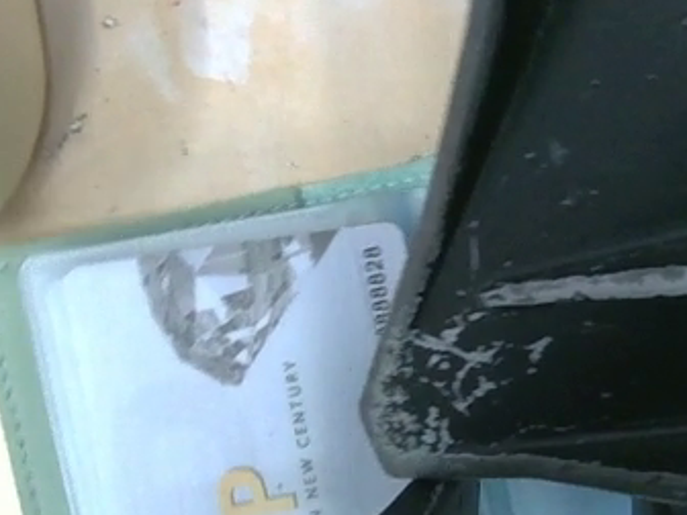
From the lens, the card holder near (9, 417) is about 17.4 cm away.
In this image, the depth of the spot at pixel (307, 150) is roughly 16.6 cm.
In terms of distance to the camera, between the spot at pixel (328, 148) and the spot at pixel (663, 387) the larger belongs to the spot at pixel (328, 148).
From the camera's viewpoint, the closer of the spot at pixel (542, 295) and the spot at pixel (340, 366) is the spot at pixel (542, 295).
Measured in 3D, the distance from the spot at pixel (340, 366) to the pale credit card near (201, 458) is 2.7 cm.
